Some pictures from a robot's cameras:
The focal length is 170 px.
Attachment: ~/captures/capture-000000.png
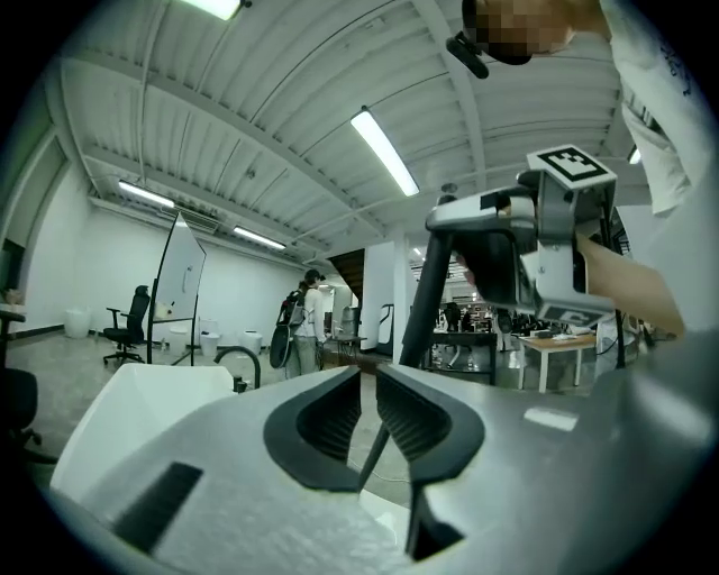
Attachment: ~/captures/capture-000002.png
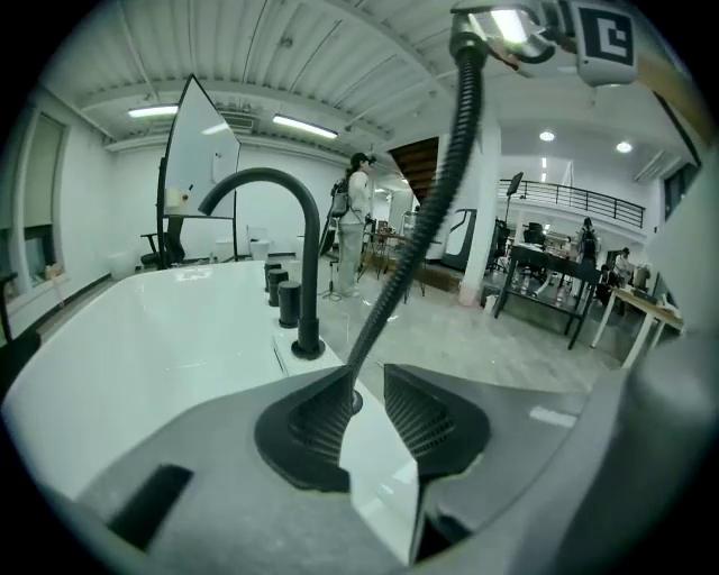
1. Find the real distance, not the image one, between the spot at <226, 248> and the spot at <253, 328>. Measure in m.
3.50m
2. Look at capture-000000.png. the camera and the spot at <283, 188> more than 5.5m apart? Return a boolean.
False
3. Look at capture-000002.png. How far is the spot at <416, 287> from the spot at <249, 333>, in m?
2.52m
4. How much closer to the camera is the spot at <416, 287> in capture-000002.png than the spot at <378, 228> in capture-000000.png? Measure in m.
0.68m
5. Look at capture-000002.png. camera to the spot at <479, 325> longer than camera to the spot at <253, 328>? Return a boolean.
True
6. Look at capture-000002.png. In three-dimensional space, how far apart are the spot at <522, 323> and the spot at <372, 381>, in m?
2.10m
